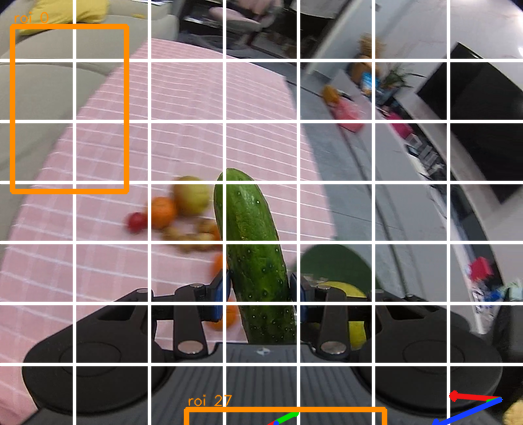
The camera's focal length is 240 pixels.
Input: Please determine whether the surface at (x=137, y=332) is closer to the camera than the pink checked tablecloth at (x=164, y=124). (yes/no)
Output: Yes
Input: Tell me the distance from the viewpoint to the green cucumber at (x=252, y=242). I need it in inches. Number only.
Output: 5.3
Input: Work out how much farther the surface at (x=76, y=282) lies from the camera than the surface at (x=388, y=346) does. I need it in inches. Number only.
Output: 7.3
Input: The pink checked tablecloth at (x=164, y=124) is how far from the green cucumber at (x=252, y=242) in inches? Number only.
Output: 17.7
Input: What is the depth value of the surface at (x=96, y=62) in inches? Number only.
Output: 20.0
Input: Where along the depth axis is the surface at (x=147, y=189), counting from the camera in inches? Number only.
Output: 14.5
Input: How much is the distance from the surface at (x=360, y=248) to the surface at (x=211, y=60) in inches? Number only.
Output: 43.6
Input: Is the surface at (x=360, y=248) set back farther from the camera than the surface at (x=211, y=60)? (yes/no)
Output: Yes
